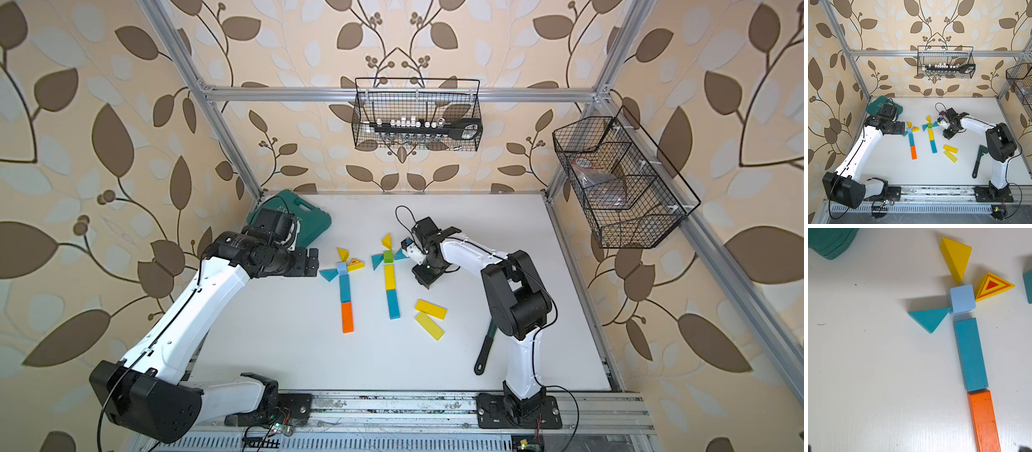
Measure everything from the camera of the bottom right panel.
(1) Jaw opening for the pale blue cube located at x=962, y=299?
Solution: 3.3 centimetres
